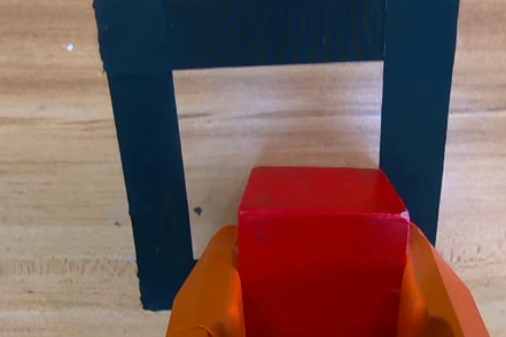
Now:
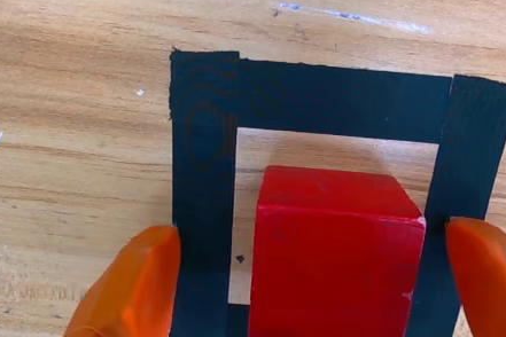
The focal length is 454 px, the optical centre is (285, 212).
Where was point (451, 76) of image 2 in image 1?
out of view
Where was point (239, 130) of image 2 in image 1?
[173, 73]
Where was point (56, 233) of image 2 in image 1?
[14, 205]
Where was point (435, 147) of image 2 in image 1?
[380, 65]
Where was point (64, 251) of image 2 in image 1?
[25, 223]
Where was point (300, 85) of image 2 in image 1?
[228, 17]
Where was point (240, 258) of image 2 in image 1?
[198, 210]
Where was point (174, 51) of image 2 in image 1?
out of view
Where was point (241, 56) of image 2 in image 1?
out of view
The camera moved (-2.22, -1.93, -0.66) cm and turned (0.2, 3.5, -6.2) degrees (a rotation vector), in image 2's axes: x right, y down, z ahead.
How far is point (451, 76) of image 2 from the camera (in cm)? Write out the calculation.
In image 1: out of view, so can't triangulate
Depth ≈ 13.2 cm
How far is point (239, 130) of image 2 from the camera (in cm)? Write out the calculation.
In image 1: (173, 73)
Lens distortion: small
With the camera's turn undone = (173, 73) rotated by (-0.2, -3.5, 6.2) degrees = (159, 60)
Parallax in x = 159 - 239 = -80 px
Pixels from centre = 159 - 285 = -126 px
Depth = (focal length × move right - pixels from centre × move ahead) / parallax = (454 × (-2.22) - (-126) × (-0.66)) / (-80) = (-1007.88 - 83.16) / (-80) = -1091.04 / (-80) = 13.6 cm
